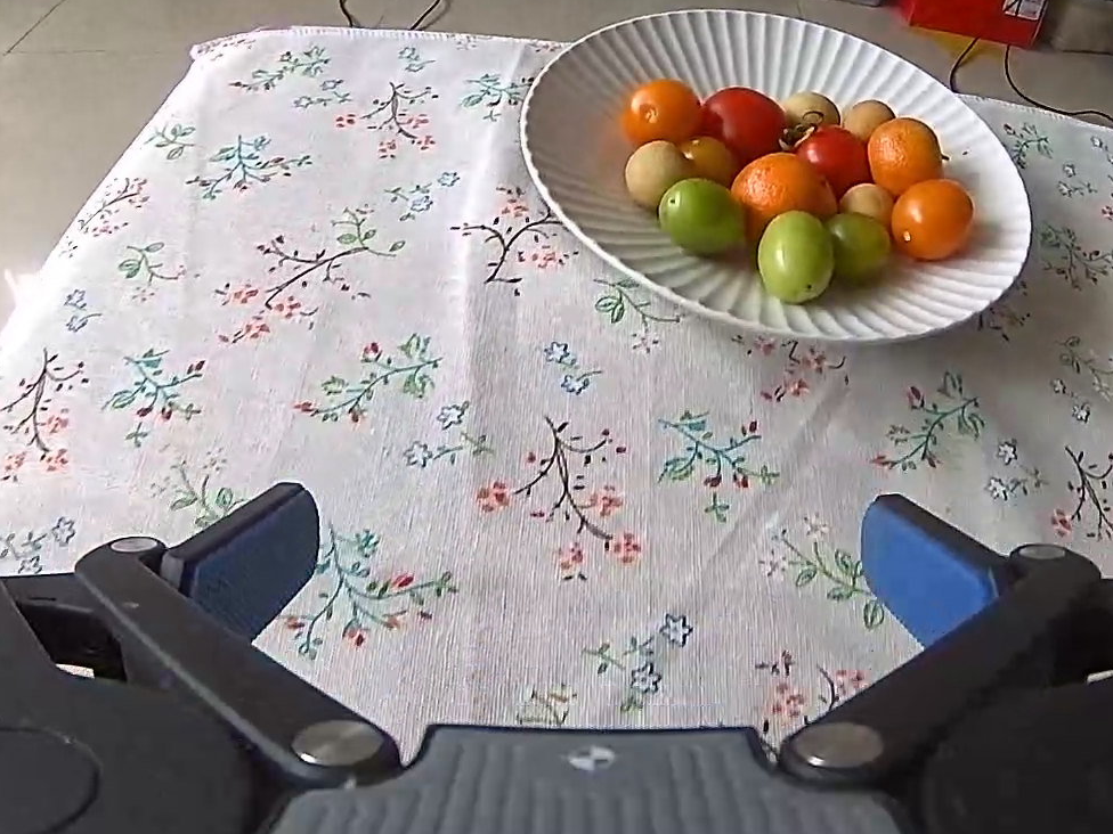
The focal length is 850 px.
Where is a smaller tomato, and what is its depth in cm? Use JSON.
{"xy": [663, 109], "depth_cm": 31.6}
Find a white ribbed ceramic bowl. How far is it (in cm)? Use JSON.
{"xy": [574, 146], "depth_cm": 31.7}
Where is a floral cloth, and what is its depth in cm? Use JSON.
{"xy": [593, 506], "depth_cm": 24.9}
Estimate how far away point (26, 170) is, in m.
0.816
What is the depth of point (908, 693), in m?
0.066
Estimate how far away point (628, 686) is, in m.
0.211
